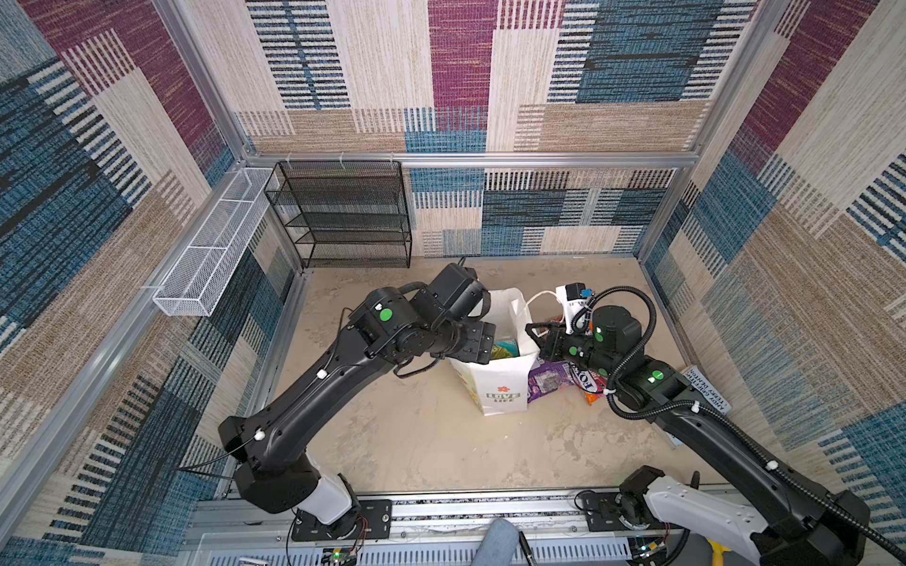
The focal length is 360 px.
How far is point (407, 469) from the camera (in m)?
0.82
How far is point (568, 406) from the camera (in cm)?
90.7
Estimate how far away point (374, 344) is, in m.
0.40
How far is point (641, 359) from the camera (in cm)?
57.4
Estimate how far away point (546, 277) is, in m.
1.20
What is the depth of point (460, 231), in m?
1.20
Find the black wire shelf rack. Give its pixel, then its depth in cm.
(346, 213), 113.5 cm
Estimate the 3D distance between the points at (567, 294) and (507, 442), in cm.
40.7
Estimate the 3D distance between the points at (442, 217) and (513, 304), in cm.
47.8
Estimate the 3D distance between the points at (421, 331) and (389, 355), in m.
0.05
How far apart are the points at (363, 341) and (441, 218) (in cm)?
81.4
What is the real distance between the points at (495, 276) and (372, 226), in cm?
43.7
